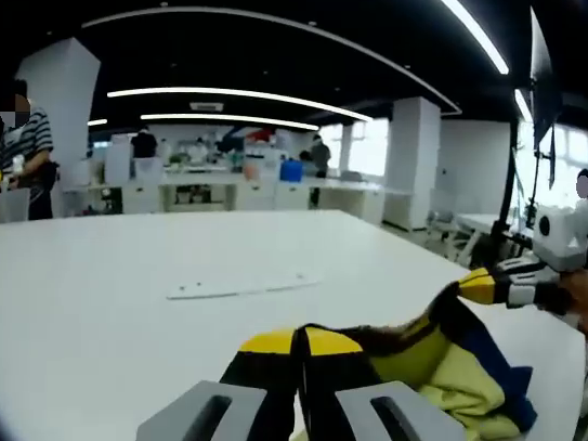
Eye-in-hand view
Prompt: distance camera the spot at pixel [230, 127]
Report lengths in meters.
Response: 5.334m or so.

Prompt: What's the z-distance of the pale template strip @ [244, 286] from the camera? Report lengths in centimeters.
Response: Approximately 39.1cm.

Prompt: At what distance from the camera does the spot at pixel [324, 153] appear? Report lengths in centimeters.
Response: 375.0cm or so.

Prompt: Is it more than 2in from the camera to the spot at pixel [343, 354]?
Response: Yes

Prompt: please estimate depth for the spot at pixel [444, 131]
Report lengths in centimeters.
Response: 364.1cm.

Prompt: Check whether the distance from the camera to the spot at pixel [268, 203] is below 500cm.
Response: Yes

